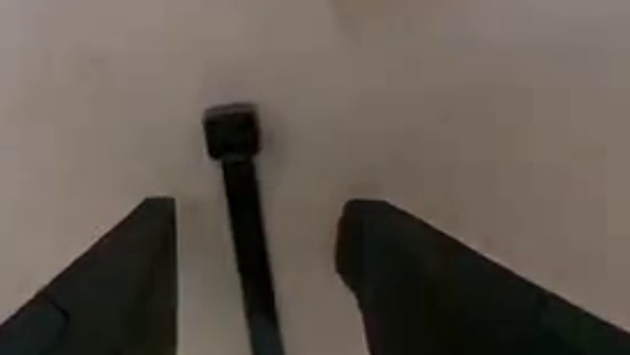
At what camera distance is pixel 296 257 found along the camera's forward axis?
0.105 m

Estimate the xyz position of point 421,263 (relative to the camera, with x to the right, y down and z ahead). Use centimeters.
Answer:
(1.1, 0.9, 8.6)

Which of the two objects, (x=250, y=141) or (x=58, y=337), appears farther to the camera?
(x=250, y=141)

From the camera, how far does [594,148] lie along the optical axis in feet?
0.327

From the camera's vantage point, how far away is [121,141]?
102 millimetres

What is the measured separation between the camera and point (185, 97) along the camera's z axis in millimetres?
100

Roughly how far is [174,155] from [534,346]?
0.175ft

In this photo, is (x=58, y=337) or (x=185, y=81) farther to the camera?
(x=185, y=81)

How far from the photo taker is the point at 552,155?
0.100m

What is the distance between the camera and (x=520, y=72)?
0.097 metres

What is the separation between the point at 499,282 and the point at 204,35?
0.047m

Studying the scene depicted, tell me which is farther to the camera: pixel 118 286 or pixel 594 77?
pixel 594 77

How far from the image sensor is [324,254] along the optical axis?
0.345 feet

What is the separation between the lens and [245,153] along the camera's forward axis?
10.1 centimetres

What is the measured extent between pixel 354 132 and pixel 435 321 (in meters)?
0.028

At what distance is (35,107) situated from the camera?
0.101 m

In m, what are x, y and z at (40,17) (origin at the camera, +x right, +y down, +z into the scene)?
(-0.038, -0.022, 0.097)

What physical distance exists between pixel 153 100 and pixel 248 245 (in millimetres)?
24

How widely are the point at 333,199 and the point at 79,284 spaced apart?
1.57 inches

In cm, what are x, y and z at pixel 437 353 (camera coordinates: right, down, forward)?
(1.2, 1.8, 8.3)

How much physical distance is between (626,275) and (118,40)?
7.3cm
